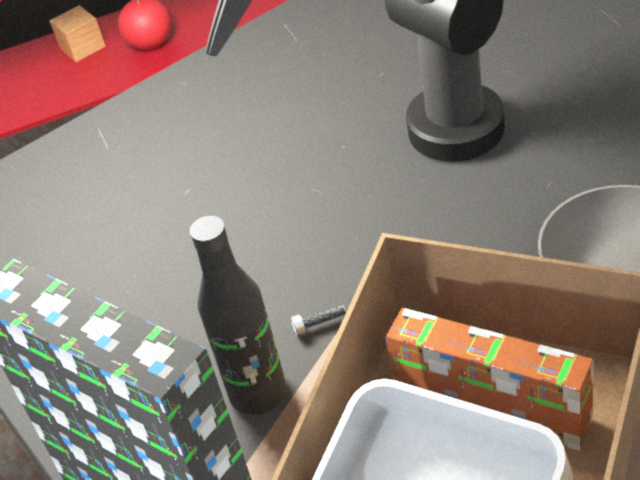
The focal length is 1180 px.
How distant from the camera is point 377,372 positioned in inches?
46.35

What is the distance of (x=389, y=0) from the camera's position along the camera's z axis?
50.84 inches

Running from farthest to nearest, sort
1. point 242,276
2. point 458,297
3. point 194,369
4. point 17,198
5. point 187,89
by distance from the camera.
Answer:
point 187,89 > point 17,198 > point 458,297 > point 242,276 > point 194,369

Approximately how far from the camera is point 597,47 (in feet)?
4.89

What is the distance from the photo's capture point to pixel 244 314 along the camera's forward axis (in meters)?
1.07

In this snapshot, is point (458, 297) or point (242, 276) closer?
point (242, 276)

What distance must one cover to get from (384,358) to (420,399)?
0.641 ft

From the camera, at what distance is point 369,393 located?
1.01 m

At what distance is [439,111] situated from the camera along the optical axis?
4.469 feet

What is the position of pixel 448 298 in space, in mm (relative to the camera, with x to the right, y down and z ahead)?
(128, 58, 1176)

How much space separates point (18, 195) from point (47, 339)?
0.62 metres

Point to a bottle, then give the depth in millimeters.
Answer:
[236, 323], 1073 millimeters

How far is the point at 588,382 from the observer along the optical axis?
1.04 metres

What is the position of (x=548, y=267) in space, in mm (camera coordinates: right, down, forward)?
(211, 25, 1093)

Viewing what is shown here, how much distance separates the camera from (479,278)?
3.733 ft

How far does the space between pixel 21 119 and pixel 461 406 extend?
3.616ft

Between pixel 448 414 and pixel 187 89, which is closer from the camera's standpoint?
pixel 448 414

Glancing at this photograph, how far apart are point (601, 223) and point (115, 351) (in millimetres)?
606
